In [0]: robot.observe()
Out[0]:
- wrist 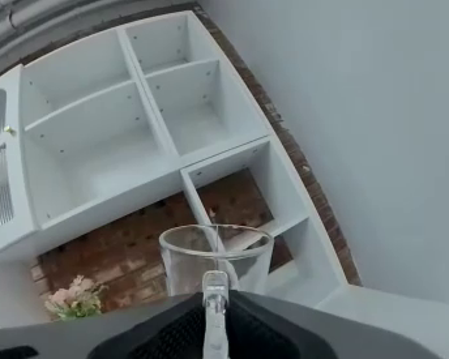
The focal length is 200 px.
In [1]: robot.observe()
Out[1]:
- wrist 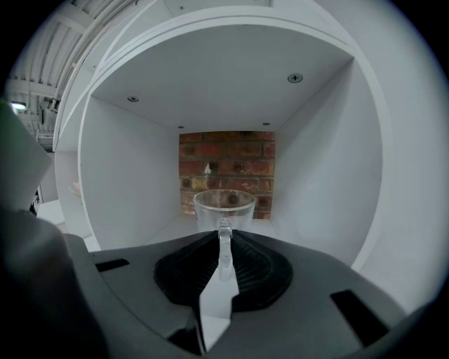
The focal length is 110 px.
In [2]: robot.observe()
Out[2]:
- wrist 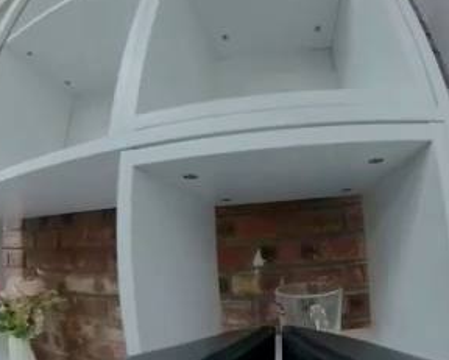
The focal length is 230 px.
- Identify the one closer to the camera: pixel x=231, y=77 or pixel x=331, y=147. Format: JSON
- {"estimate": "pixel x=331, y=147"}
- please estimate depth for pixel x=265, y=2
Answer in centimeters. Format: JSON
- {"estimate_cm": 37.8}
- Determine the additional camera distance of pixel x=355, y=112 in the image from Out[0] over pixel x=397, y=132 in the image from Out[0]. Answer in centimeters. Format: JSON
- {"estimate_cm": 11.8}
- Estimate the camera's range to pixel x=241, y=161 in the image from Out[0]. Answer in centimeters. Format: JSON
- {"estimate_cm": 63.8}
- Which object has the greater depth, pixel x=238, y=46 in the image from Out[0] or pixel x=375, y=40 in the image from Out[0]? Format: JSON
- {"estimate": "pixel x=238, y=46 in the image from Out[0]"}
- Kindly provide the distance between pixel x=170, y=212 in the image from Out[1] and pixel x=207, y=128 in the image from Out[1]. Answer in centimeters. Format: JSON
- {"estimate_cm": 22.6}
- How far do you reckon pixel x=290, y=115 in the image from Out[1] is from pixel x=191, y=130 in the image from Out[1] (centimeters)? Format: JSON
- {"estimate_cm": 21.9}
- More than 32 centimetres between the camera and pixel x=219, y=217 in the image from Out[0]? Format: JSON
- {"estimate": true}
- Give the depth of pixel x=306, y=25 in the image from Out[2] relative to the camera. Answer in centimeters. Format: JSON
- {"estimate_cm": 41.5}
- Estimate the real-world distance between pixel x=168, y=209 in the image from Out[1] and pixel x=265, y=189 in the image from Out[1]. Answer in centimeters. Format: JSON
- {"estimate_cm": 29.4}
